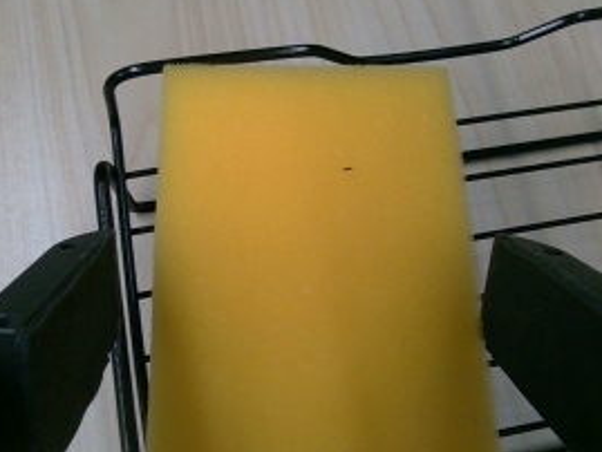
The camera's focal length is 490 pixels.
Q1. Work out how far point column 379, row 350 is from the camera's viewpoint.
A1. 4.1 in

Q2. Can you tell how far point column 538, row 79 is from the camera?
A2. 8.1 in

Q3. Is the distance from the camera to point column 23, row 126 smaller than the distance from the camera to point column 287, row 307?
A3. no

Q4. Give the depth of point column 327, row 157 relative to the camera.
A4. 4.5 in

Q5. Report the depth value at point column 265, row 294.
A5. 4.1 in

Q6. Please report the distance between the lens and point column 397, row 298.
A6. 4.2 in

